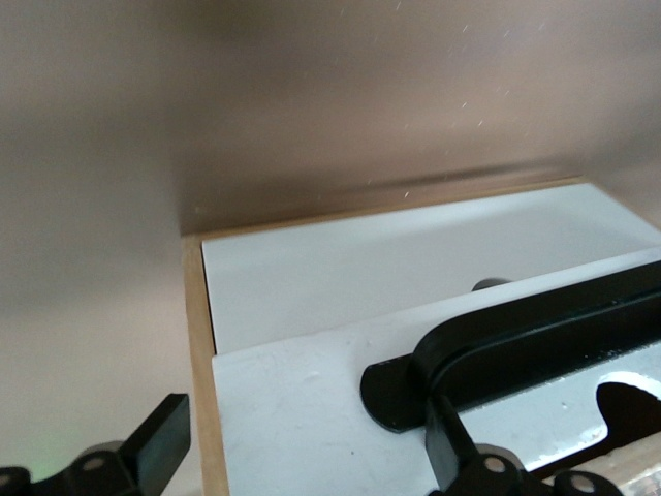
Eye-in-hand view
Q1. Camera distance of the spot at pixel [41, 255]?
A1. 23.6 centimetres

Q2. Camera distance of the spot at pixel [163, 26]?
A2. 18.6 centimetres

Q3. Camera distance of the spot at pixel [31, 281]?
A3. 24.4 centimetres

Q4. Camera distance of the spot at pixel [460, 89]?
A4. 26.3 centimetres

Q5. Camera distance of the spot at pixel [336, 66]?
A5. 22.5 centimetres

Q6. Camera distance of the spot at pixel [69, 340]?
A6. 28.3 centimetres

